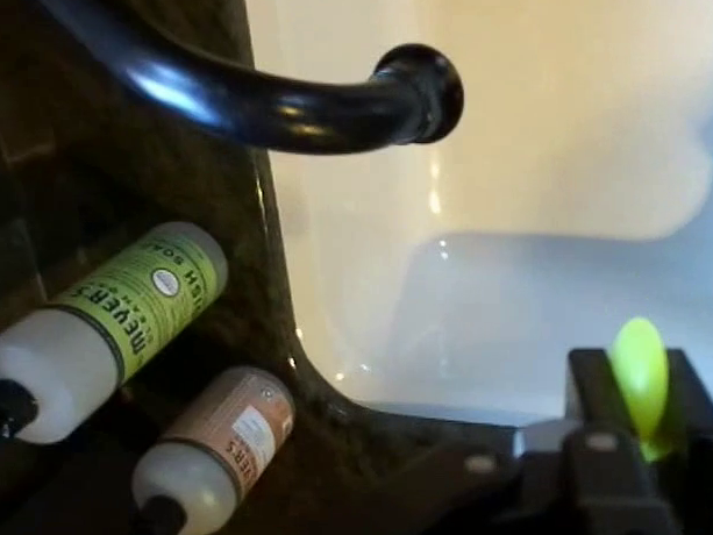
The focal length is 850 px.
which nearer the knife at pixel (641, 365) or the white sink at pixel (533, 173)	The knife
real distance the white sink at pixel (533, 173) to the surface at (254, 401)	30.4 centimetres
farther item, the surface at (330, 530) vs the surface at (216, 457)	The surface at (216, 457)
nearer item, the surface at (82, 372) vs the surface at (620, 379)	The surface at (620, 379)
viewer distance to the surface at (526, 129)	71.4 centimetres
